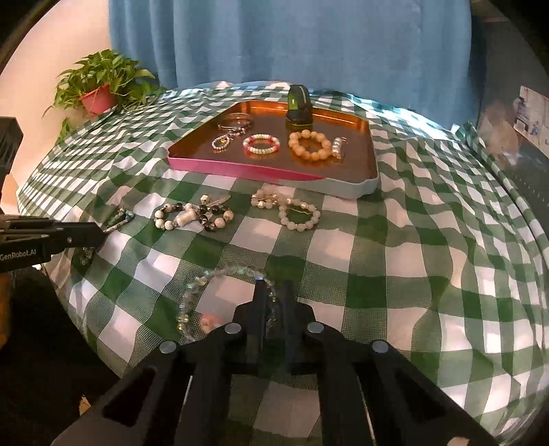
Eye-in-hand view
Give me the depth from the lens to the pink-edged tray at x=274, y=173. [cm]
19.0
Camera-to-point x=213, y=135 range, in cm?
28.9
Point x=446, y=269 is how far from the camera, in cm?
11.7
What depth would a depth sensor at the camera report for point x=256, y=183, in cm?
20.0
